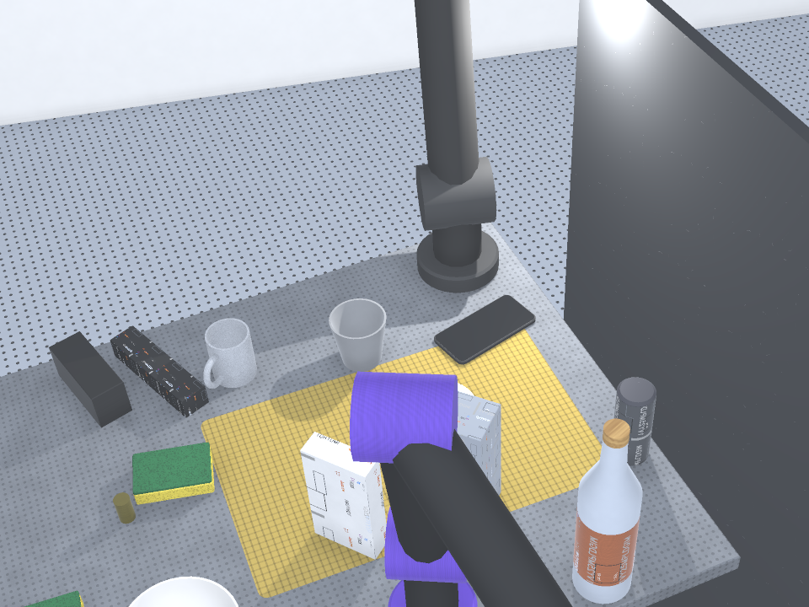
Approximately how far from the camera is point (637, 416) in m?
1.639

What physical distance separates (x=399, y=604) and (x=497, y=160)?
235.1 cm

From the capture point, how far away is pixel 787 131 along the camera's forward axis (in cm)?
148.8

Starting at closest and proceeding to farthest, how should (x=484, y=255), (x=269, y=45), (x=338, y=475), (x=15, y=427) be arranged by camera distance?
(x=338, y=475) → (x=15, y=427) → (x=484, y=255) → (x=269, y=45)

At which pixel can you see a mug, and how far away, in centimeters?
[229, 354], 181.5 centimeters

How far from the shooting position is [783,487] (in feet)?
5.812

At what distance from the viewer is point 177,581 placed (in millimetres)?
1555

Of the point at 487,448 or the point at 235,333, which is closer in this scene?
the point at 487,448

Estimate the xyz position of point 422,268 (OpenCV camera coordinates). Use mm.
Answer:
(30, -57, 1992)

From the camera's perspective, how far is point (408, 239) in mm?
3484

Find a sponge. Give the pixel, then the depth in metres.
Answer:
[173, 473], 1.715 metres

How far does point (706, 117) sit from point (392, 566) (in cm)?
74.0

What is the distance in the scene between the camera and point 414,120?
3.899 m

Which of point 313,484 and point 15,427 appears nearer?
point 313,484

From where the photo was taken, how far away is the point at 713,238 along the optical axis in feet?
5.701

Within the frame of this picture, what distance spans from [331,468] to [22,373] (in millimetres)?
644

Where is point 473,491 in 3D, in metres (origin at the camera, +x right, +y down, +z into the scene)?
(0.062, 0.169, 1.098)

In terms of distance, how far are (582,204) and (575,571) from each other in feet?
2.537

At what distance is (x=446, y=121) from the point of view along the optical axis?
71.87 inches
